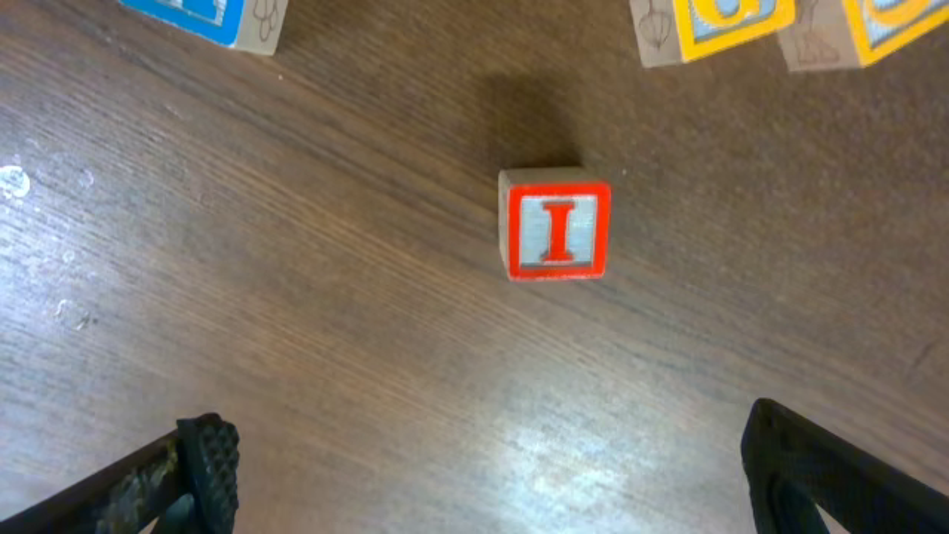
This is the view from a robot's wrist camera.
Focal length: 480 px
**Which vertical edge of the frame is not the closest one to the cube at (687,28), right or left?**
left

**Would a small pan to the left move the cube at (687,28) closer to the edge of the picture?**
yes

**If someone viewed this photo upside down, would the block at (552,199) look lower than the cube at (687,28) to them?**
no

